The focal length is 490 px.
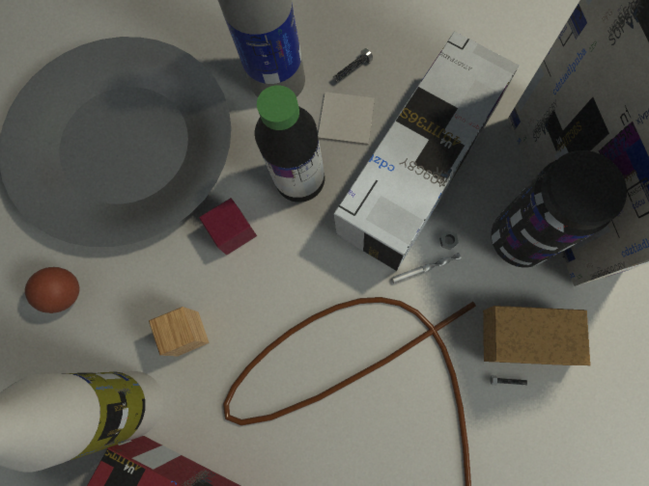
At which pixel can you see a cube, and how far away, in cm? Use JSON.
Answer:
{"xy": [227, 227], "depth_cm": 46.4}

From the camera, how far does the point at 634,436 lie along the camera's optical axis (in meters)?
0.428

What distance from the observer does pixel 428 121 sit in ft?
1.428

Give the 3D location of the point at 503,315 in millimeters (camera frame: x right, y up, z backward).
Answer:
(158, -64, -422)

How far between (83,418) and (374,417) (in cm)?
23.7

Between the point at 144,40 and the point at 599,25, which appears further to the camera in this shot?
the point at 144,40

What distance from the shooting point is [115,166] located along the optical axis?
1.708 ft

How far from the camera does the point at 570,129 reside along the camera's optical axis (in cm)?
39.8

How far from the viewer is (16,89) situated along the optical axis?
55.4 cm

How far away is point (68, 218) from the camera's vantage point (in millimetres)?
499

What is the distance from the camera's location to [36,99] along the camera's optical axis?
531mm

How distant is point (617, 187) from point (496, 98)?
0.148 metres

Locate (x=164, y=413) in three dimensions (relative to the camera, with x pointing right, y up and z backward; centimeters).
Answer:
(-14.6, -15.6, -46.2)

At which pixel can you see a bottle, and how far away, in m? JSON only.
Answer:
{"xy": [289, 145], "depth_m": 0.389}

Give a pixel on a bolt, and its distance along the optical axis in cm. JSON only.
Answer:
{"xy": [507, 381], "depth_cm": 44.2}

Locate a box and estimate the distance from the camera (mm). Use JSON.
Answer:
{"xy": [423, 150], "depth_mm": 429}

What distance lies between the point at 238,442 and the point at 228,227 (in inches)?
7.73

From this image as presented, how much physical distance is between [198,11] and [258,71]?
6.09 inches

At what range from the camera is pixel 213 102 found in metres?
0.517
